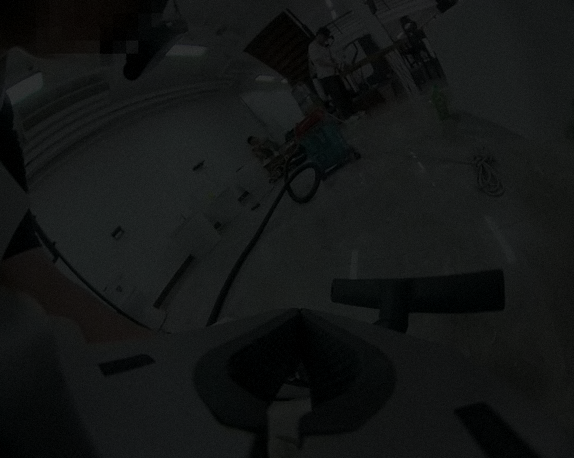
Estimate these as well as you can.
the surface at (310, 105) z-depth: 3.51 m
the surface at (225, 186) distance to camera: 3.27 m
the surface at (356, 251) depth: 0.51 m
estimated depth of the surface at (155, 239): 2.13 m
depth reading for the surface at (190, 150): 2.81 m
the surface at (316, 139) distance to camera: 1.04 m
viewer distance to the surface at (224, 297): 0.87 m
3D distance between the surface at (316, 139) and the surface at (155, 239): 2.54 m
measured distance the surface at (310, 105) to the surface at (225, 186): 2.85 m
